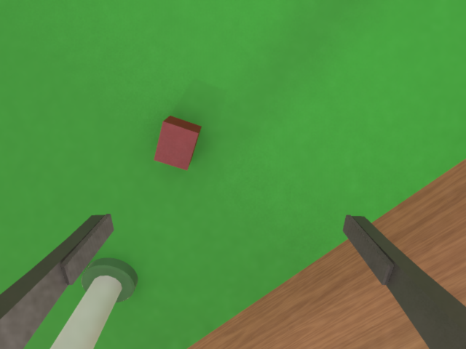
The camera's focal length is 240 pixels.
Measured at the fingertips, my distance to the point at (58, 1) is 0.32 metres.
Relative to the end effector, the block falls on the left.
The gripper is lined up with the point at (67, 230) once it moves 0.26 metres left and 0.17 metres down.
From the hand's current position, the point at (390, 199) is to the right.
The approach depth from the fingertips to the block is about 0.20 metres.
